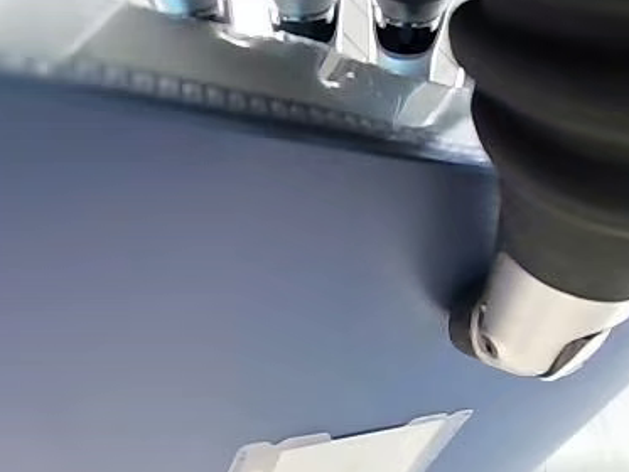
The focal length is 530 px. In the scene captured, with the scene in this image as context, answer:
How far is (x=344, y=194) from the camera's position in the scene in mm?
84

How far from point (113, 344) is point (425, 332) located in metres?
0.065

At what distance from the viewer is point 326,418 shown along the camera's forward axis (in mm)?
120

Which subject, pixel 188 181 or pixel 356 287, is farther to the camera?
pixel 356 287

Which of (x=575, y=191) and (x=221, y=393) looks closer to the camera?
(x=575, y=191)

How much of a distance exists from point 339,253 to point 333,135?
0.022 m

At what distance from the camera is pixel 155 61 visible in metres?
0.069

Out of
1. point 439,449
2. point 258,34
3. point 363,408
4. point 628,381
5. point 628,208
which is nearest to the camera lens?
point 628,208

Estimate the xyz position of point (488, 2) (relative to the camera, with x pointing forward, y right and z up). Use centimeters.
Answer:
(6.2, 2.0, 2.7)

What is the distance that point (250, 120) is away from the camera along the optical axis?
0.072 m

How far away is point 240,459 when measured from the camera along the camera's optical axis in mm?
117

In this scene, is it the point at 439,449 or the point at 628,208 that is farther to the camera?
the point at 439,449

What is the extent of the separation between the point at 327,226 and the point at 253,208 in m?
0.014

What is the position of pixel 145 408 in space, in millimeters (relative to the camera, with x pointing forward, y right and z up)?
(95, -30, -31)

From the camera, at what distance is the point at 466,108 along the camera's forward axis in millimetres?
101

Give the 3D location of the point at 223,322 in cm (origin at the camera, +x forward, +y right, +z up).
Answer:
(9.0, -1.5, -1.5)

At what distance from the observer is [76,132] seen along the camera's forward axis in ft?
0.211

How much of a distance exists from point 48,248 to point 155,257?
13 mm

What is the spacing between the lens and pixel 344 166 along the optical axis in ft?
0.265

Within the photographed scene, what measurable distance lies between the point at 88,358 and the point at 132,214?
27 millimetres

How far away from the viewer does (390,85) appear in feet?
0.311

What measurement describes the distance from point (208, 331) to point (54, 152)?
0.124ft

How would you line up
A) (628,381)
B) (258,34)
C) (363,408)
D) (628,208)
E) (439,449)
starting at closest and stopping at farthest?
(628,208) → (258,34) → (363,408) → (439,449) → (628,381)
